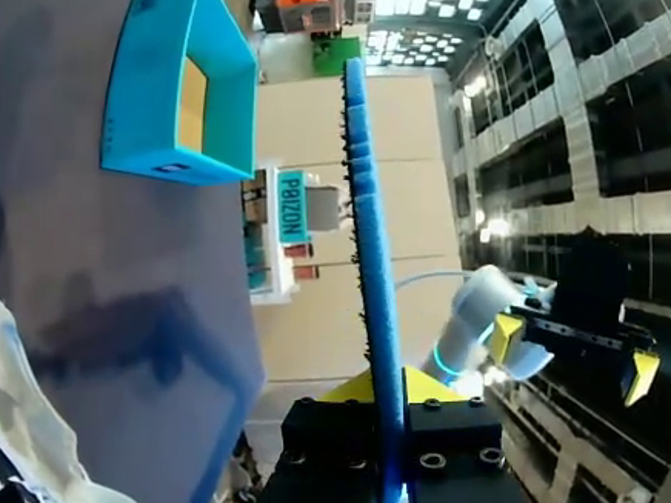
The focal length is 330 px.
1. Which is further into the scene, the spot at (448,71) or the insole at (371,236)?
The spot at (448,71)
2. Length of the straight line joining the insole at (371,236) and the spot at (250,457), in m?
2.88 m
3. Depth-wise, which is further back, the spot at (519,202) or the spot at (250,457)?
The spot at (519,202)
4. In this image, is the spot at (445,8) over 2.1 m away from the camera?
Yes
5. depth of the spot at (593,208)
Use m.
3.55 m
